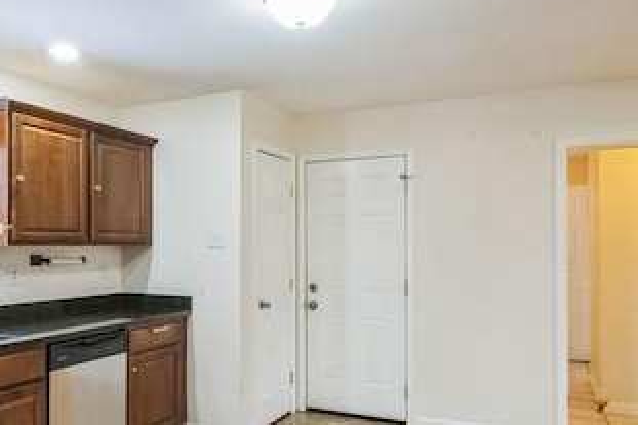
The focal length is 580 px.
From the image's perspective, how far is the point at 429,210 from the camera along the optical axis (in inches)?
175

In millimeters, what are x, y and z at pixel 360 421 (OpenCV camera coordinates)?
(295, 1635, 4474)

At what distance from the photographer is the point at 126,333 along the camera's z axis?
3.41 meters

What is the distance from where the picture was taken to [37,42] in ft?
9.60

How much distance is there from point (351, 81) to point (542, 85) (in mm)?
1307

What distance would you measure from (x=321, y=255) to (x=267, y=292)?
64 cm

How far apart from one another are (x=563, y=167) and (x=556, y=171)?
1.8 inches

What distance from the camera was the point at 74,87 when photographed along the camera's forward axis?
12.5 ft

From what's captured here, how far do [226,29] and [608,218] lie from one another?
12.3 ft

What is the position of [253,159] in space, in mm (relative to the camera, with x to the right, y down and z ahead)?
(-494, -376, 4131)

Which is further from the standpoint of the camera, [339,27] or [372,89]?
[372,89]

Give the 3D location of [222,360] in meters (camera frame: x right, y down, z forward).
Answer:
(-0.69, 1.03, 3.91)

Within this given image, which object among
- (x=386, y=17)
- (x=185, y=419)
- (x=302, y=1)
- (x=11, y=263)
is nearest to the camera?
(x=302, y=1)

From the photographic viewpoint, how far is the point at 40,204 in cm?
319

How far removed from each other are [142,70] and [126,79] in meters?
0.22

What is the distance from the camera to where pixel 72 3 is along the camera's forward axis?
2.49m

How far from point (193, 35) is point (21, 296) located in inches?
76.4

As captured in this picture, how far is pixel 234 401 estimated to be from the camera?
385cm

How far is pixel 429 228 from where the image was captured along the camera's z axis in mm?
4435

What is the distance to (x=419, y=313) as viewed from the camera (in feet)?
14.5

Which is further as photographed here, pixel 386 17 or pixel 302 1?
pixel 386 17

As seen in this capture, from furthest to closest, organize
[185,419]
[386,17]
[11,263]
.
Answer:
[185,419] → [11,263] → [386,17]
